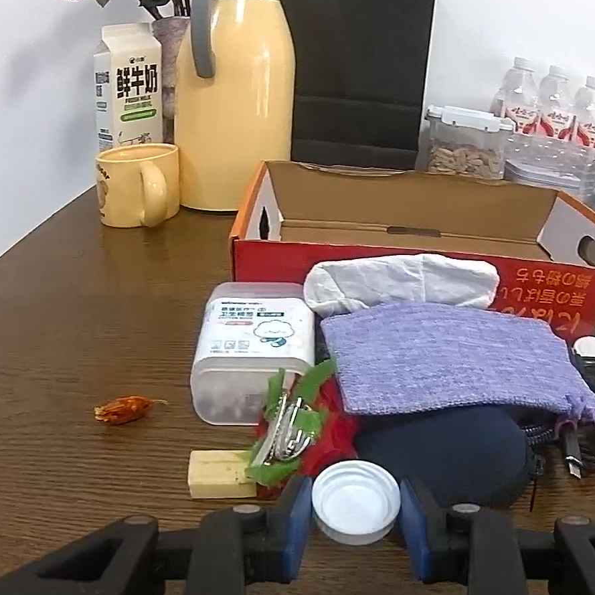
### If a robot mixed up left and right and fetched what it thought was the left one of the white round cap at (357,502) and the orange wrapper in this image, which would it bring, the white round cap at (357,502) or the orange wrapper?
The white round cap

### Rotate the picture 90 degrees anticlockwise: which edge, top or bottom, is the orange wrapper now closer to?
Bottom

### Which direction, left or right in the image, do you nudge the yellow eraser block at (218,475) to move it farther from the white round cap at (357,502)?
Left

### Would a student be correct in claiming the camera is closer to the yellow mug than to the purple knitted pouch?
No

